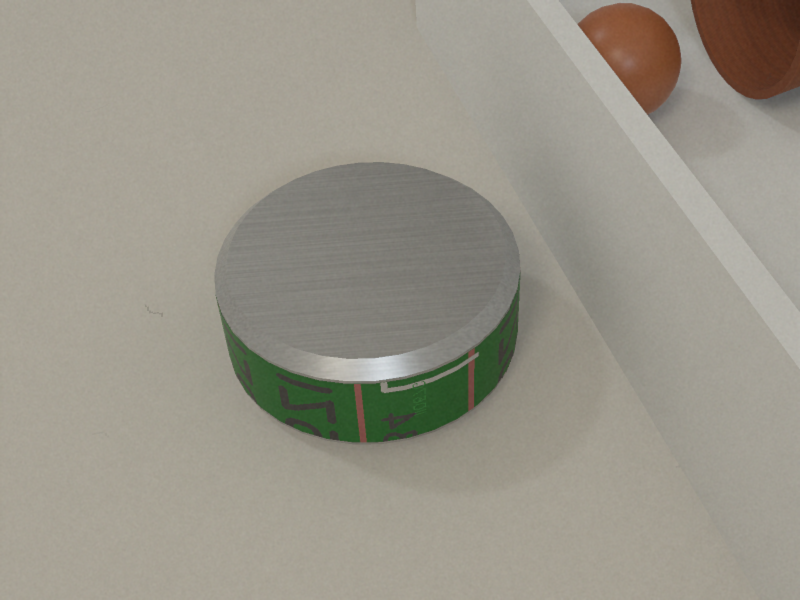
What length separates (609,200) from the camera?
31.0 centimetres

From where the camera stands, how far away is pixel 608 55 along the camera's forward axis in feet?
1.239

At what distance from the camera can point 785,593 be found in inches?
10.54

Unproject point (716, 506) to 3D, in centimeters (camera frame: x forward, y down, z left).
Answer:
(29.3, 5.2, -8.0)

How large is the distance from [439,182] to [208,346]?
84mm

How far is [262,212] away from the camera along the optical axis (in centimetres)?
33.4

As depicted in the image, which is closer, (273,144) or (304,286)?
(304,286)

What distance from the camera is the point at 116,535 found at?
303 millimetres

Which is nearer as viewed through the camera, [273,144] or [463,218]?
[463,218]

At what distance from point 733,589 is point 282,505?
4.57 inches

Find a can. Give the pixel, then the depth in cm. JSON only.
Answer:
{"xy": [369, 302], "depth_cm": 30.8}

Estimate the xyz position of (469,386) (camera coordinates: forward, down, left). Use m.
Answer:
(0.312, 0.023, -0.019)

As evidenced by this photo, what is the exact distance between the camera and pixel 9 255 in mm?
377

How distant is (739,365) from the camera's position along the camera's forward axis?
261 mm

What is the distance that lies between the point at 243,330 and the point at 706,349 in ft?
0.387

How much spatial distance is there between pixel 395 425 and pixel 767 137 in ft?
0.583

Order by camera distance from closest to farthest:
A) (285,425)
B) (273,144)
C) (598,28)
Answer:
1. (285,425)
2. (598,28)
3. (273,144)

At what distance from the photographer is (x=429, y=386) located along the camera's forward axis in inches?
11.86
